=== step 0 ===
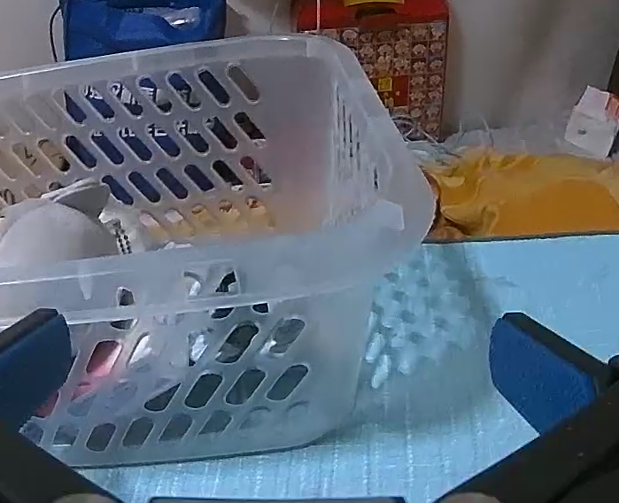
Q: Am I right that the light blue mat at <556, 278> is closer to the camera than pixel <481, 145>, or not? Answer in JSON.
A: {"answer": true}
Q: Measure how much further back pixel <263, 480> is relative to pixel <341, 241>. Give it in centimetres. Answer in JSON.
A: {"answer_cm": 7.0}
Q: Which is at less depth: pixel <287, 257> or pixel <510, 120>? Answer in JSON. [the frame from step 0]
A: {"answer": "pixel <287, 257>"}
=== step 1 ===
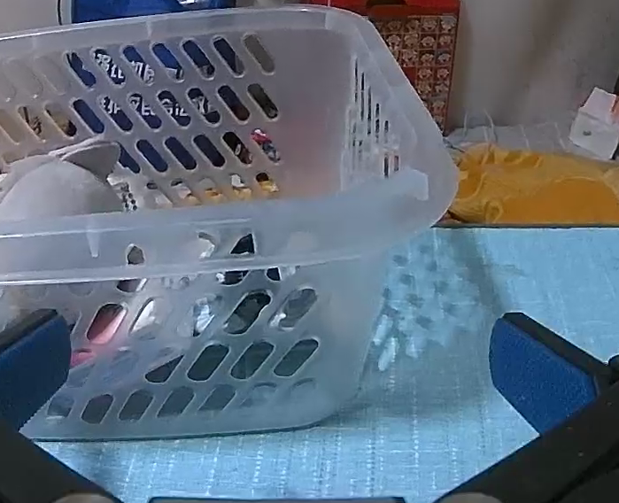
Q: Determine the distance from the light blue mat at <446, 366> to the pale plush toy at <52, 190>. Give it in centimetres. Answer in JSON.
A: {"answer_cm": 18.3}
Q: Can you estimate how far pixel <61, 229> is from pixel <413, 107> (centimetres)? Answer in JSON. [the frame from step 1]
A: {"answer_cm": 12.2}
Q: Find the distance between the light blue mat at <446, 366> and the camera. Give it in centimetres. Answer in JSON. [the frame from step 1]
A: {"answer_cm": 29.0}
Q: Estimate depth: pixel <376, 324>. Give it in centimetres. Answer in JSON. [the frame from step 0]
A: {"answer_cm": 32.7}
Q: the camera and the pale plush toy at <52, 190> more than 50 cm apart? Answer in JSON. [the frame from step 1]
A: {"answer": false}
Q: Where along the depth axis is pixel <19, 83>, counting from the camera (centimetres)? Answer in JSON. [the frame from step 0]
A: {"answer_cm": 31.5}
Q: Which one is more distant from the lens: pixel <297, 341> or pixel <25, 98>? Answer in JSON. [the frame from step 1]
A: {"answer": "pixel <25, 98>"}
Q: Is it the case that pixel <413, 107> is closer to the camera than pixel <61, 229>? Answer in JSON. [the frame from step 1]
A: {"answer": false}
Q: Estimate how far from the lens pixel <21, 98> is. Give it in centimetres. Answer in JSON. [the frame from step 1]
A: {"answer_cm": 31.7}
